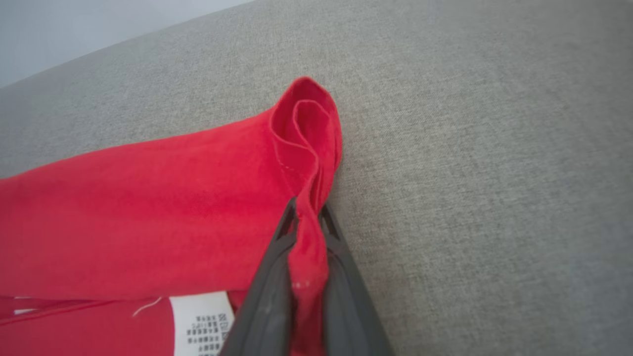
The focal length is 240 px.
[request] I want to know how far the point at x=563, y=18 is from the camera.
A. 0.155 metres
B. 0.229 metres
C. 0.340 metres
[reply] A
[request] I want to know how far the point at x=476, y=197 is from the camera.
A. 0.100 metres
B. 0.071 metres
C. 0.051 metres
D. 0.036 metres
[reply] A
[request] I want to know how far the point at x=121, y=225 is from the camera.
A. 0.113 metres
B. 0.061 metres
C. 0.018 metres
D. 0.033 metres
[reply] A
